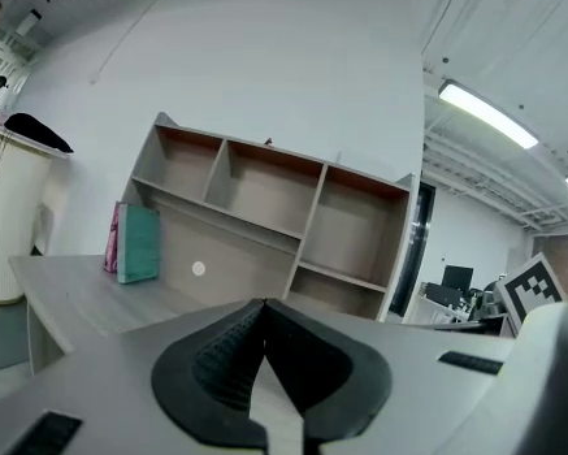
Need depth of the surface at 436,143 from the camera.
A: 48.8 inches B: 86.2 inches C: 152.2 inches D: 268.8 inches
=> B
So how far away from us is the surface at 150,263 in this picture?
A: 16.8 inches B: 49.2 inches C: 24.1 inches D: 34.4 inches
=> C
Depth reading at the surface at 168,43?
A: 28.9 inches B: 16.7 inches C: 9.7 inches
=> A
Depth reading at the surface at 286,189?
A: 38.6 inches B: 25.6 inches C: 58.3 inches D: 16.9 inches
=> B
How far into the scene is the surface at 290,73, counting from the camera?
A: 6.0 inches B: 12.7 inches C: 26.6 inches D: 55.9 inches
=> C
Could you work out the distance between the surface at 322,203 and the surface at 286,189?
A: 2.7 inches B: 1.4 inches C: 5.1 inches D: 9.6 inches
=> C
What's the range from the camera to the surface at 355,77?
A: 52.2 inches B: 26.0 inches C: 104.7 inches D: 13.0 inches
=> B
